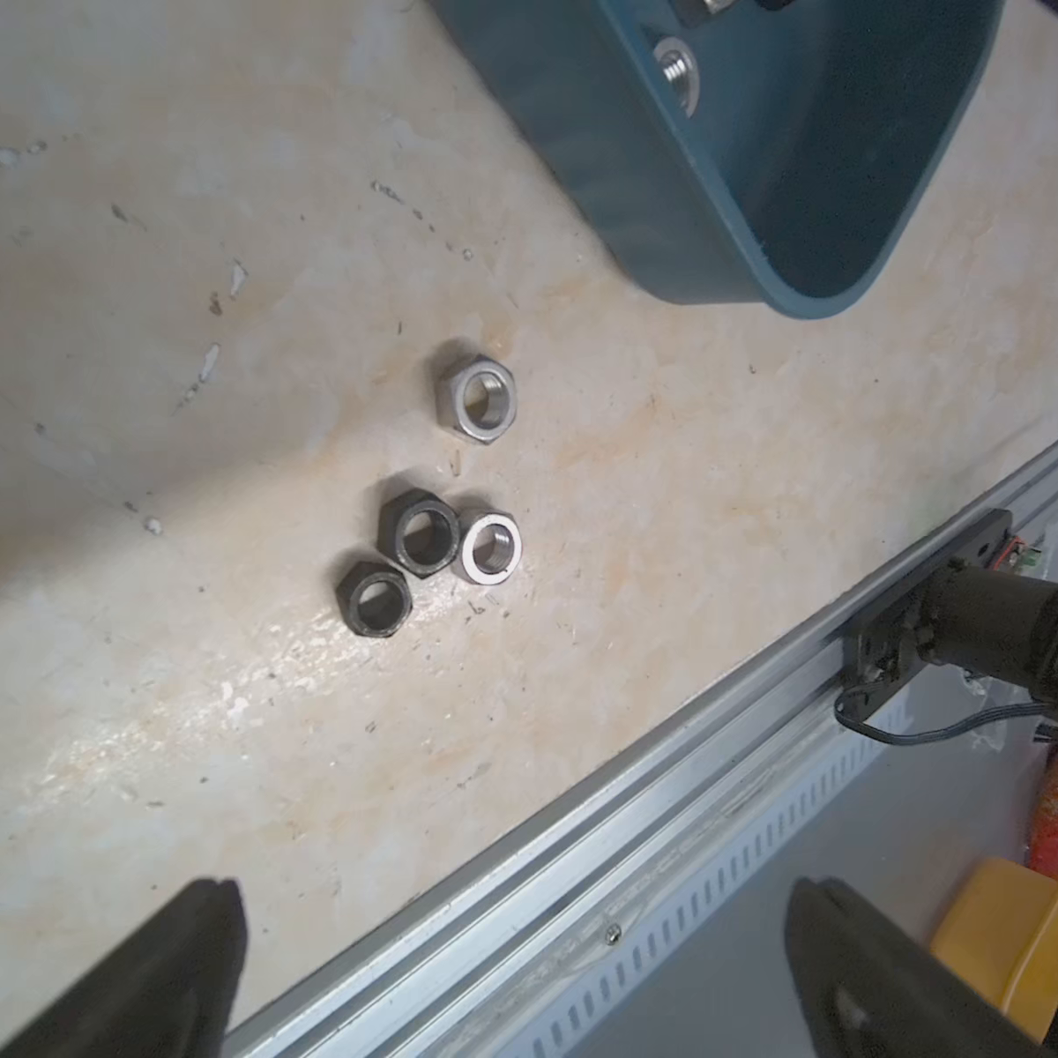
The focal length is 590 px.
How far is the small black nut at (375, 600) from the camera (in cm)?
18.3
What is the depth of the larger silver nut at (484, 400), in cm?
19.2
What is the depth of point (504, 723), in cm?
23.7
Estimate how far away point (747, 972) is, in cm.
38.7
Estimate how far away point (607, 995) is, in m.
0.308
